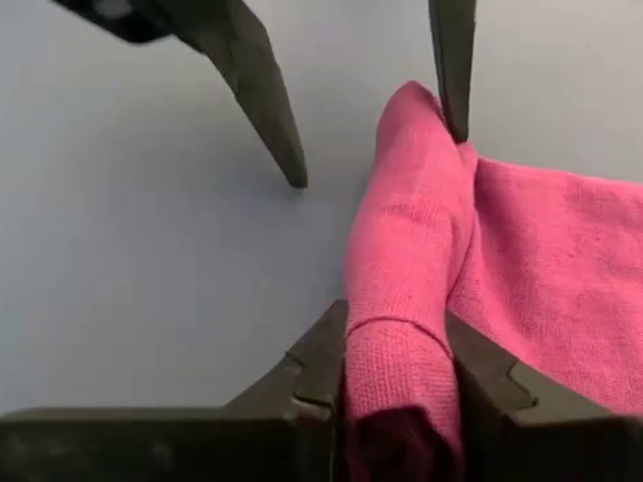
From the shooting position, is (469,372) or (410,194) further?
(410,194)

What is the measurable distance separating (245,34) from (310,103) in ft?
0.191

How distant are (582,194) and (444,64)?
0.235ft

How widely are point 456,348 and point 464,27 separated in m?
0.098

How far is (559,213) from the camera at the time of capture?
0.148 meters

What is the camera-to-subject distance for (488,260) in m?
0.141

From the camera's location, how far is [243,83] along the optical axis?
134 millimetres

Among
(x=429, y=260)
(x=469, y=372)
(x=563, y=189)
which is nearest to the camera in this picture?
(x=469, y=372)

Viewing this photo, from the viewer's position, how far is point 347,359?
77mm

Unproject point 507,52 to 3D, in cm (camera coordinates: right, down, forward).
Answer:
(9.4, -9.5, 21.3)

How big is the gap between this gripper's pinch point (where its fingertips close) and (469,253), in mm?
43

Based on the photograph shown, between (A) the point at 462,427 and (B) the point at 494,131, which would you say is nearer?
(A) the point at 462,427

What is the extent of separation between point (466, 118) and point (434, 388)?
9.7 centimetres

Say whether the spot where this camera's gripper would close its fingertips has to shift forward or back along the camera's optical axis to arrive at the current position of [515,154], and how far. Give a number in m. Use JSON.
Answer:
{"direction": "forward", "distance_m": 0.062}

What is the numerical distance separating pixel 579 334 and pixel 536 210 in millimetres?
45

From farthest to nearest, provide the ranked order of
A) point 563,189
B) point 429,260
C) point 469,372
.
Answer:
point 563,189 > point 429,260 > point 469,372

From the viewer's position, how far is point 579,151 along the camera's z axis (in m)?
0.172

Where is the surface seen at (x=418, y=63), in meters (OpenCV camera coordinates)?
(0.048, -0.087, 0.210)

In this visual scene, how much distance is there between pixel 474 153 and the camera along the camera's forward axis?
0.157 m

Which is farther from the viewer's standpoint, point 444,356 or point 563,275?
point 563,275

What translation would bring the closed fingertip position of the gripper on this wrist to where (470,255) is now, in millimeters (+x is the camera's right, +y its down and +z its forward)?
(30, -14, 27)

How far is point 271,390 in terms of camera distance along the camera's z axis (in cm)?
6.2

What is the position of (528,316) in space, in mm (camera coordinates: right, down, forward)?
(63, 23, 128)

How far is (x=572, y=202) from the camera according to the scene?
150mm

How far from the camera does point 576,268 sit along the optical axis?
0.137 metres

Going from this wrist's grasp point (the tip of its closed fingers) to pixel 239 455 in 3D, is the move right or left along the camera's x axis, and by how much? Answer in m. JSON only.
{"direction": "left", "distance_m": 0.024}

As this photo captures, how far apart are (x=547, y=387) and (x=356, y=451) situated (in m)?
0.034
